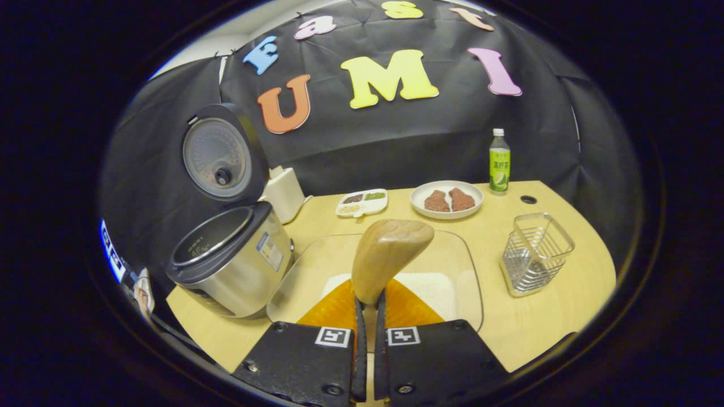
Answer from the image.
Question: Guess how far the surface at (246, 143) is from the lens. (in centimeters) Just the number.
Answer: 25.0

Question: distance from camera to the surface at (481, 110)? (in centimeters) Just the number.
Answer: 49.5

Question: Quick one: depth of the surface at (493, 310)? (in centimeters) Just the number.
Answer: 17.3

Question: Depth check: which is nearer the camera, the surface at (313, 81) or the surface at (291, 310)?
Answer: surface at (291, 310)

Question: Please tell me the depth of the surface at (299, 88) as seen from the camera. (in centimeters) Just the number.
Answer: 61.1

